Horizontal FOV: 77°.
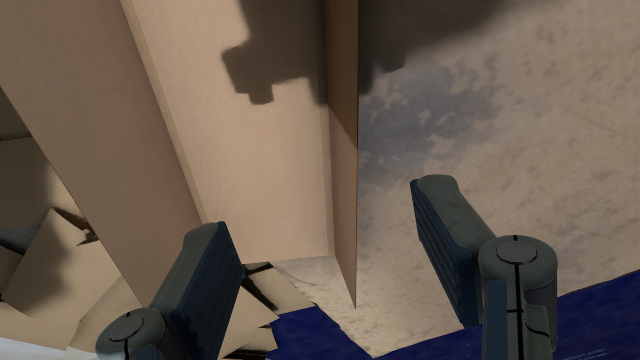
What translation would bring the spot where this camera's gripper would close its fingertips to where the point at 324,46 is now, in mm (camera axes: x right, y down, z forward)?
(1, -93, 95)

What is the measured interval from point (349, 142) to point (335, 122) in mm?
27

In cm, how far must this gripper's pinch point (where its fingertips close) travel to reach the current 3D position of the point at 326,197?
17.2

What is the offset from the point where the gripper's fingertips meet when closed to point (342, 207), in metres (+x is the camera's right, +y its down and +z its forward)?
(0.014, -0.002, 0.143)

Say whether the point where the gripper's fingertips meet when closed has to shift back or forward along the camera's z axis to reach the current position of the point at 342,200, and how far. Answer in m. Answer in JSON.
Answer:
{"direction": "forward", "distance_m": 0.138}

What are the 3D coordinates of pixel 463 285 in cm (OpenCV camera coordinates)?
(3.3, 2.4, 9.2)

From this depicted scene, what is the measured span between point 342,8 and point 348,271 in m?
0.186

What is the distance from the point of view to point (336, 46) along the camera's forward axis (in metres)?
0.198

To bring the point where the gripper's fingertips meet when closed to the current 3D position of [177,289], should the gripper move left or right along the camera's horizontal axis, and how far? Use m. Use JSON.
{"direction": "left", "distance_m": 0.037}

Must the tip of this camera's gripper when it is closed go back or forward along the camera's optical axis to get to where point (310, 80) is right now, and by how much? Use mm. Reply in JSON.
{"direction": "forward", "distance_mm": 108}

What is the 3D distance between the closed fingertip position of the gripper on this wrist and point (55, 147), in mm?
132

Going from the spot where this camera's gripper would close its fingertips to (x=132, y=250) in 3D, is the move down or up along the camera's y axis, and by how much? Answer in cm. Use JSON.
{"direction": "down", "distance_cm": 2.1}

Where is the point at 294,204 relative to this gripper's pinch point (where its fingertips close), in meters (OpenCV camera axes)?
(-0.020, -0.002, 0.174)

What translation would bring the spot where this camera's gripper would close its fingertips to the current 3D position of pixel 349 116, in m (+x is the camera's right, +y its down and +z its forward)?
(0.014, -0.052, 0.077)

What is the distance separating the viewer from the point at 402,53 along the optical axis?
22.8cm

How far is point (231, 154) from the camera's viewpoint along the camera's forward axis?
26.4cm

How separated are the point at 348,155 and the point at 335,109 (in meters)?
0.028

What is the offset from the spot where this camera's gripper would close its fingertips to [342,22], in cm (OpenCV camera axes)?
(0.9, -9.0, 5.5)

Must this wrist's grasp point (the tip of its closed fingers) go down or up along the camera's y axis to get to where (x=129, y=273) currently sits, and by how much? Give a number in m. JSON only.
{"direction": "down", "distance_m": 0.034}

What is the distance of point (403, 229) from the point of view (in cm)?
33.0
